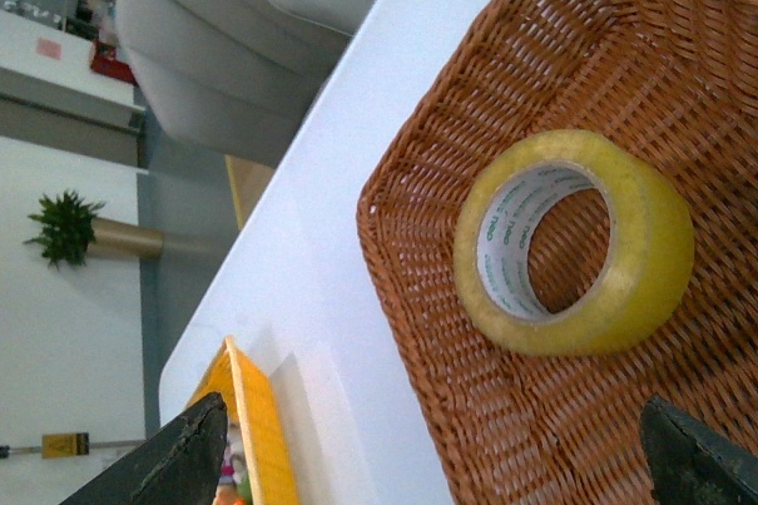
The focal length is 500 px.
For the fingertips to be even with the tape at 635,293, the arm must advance 10.7 centimetres.
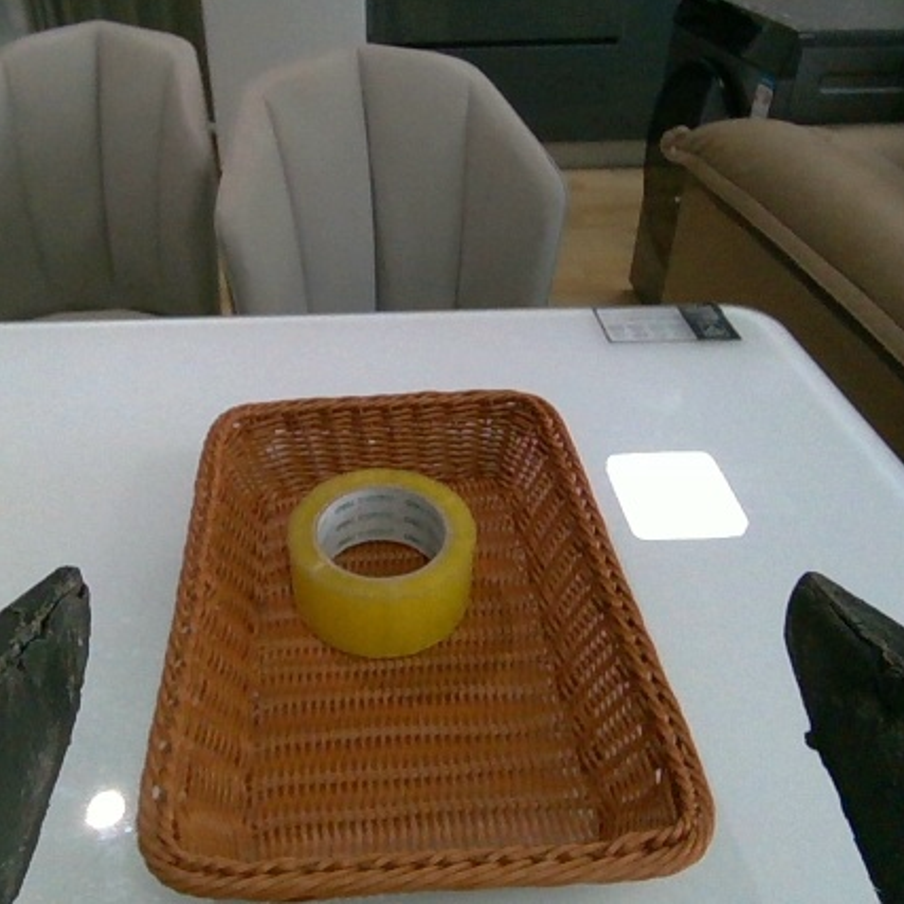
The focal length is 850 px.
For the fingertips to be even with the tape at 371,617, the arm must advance 26.9 centimetres.
